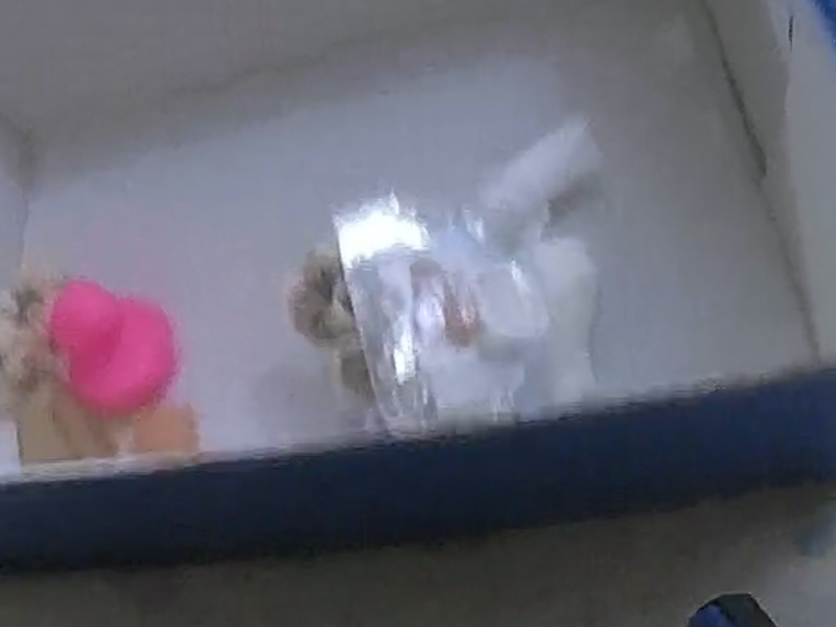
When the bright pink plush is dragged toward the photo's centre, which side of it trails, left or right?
Left
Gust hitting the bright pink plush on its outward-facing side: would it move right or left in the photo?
Right
